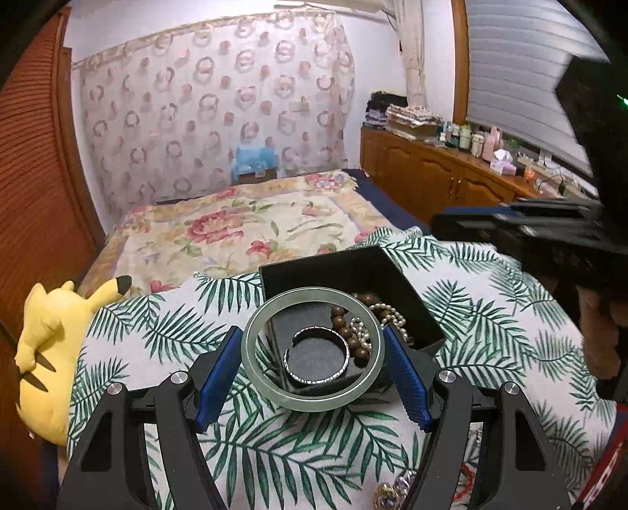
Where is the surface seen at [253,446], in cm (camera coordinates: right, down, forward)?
(-4.8, 14.3, 14.9)

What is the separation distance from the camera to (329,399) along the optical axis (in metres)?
0.093

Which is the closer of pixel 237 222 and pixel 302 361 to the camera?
pixel 302 361

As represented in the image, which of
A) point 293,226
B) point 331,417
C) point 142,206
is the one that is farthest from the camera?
point 142,206

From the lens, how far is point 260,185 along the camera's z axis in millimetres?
1273

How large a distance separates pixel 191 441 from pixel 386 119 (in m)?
2.131

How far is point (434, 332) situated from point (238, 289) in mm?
220

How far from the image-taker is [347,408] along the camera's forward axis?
6.92 inches

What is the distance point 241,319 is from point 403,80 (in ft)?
7.748

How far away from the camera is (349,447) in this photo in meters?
0.149

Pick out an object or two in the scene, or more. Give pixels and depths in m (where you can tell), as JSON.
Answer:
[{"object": "white pearls", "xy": [386, 306], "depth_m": 0.232}, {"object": "brown beads", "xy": [347, 329], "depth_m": 0.223}, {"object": "flowered bed", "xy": [243, 227], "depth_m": 0.959}, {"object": "leaf-print cloth", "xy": [165, 334], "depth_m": 0.229}, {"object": "black box", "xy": [325, 270], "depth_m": 0.246}, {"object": "yellow plush toy", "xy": [51, 353]}]

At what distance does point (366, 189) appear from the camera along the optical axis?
1247 millimetres

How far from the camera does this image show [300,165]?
1.956 meters

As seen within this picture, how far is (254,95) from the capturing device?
1499 mm

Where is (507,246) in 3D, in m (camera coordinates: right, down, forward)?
(0.084, -0.009, 0.080)

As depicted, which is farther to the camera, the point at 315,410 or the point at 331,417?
the point at 331,417

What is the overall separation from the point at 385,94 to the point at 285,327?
2.124m

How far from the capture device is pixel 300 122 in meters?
1.742
